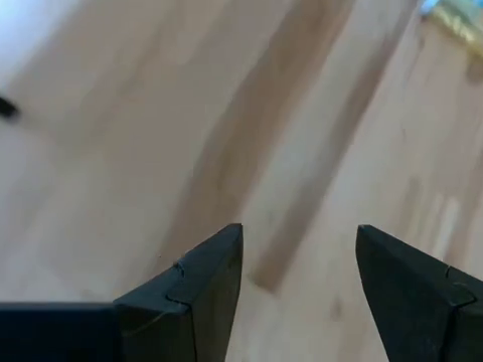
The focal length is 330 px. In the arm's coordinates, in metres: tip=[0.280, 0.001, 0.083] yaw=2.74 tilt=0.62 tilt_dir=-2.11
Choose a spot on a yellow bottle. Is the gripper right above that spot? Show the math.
Yellow bottle: pixel (471, 33)
Where the gripper would land: (277, 255)
Gap right in the picture ≈ 0.155 m
Gap up in the picture ≈ 0.172 m
Picture right, in the arm's axes = (cos(yaw), sin(yaw)) = (cos(2.74), sin(2.74)) = (-0.920, 0.391)
Picture up, in the arm's axes = (-sin(yaw), cos(yaw)) = (-0.391, -0.920)
Move = gap right × picture right + gap up × picture up = 0.155 × (-0.920, 0.391) + 0.172 × (-0.391, -0.920) = (-0.210, -0.098) m
New position = tip + move = (0.280, 0.001) + (-0.210, -0.098) = (0.070, -0.097) m
Distance to move = √((-0.210)² + (-0.098)²) = 0.232 m
Lined up (within 0.02 m)? 0.232 ≥ 0.02, so no
